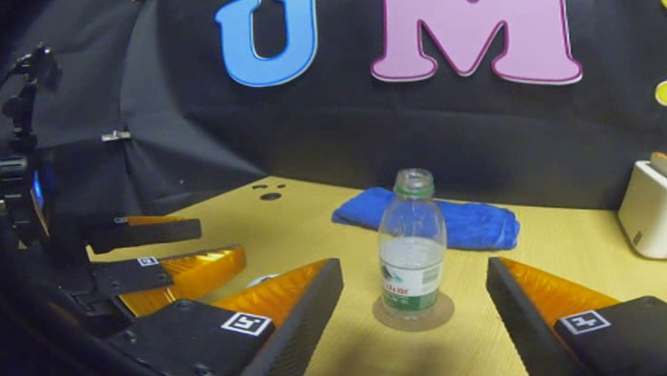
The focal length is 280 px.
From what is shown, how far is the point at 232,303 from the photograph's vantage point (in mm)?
101

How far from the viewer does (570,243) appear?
1.063ft

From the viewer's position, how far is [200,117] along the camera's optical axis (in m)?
0.713

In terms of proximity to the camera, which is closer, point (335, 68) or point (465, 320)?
point (465, 320)

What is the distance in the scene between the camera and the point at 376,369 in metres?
0.211

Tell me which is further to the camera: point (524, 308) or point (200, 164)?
point (200, 164)

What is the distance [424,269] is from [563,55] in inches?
17.75

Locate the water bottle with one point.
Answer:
(412,245)

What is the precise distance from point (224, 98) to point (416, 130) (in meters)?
0.549

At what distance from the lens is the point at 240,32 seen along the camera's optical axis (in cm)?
57.7

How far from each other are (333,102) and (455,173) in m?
0.319

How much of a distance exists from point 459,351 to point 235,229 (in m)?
0.496

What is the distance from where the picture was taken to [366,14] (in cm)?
42.8

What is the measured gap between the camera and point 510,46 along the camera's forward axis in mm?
330

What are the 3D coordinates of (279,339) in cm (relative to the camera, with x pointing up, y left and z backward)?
(-5.7, 2.3, -7.7)

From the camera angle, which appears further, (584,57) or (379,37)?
(379,37)

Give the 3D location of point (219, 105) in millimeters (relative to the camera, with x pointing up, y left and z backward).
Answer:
(254, 354, -709)

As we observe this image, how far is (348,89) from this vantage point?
54.7cm
